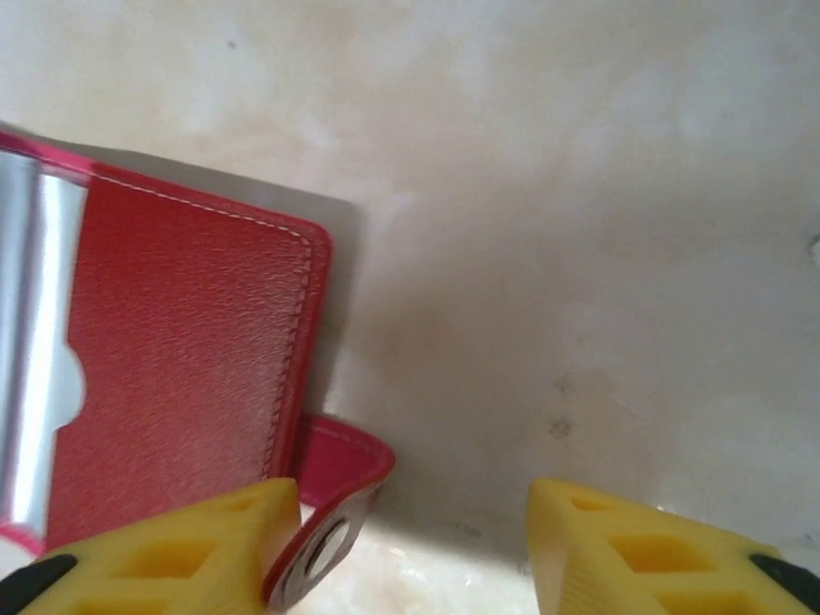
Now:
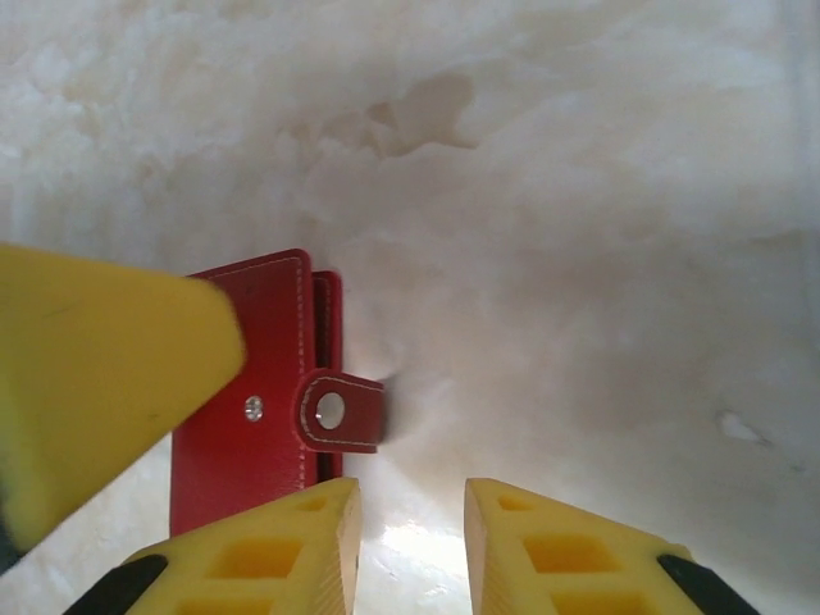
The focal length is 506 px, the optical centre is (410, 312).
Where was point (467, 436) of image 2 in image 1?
[435, 277]
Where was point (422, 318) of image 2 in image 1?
[365, 92]
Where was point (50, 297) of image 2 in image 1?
moved
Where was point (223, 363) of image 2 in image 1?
moved
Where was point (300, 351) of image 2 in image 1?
moved
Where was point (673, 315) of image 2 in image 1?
[772, 90]
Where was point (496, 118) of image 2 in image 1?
out of view
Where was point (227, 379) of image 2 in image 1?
on the gripper
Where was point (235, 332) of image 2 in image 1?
moved
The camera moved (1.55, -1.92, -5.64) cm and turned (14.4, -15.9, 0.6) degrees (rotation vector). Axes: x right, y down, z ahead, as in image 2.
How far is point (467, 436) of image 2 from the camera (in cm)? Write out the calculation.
In image 1: (435, 277)
Lens distortion: small
Without the rotation = (435, 277) rotated by (-14.4, 15.9, -0.6) degrees = (584, 407)
Shift in x = 584 - 467 = 117 px
Pixels from centre = 584 - 410 = 174 px
Depth = (focal length × move right - pixels from centre × move ahead) / shift = (506 × 1.55 - 174 × (-5.64)) / 117 = (784.3 - (-981.36)) / 117 = 1765.66 / 117 = 15.1 cm
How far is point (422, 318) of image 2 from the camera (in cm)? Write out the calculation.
In image 1: (365, 92)
Lens distortion: small
Without the rotation = (365, 92) rotated by (-14.4, 15.9, -0.6) degrees = (504, 230)
Shift in y = 230 - 318 = -88 px
Pixels from centre = 230 - 312 = -82 px
Depth = (focal length × move down - pixels from centre × move ahead) / shift = (506 × (-1.92) - (-82) × (-5.64)) / (-88) = (-971.52 - 462.48) / (-88) = -1434 / (-88) = 16.3 cm
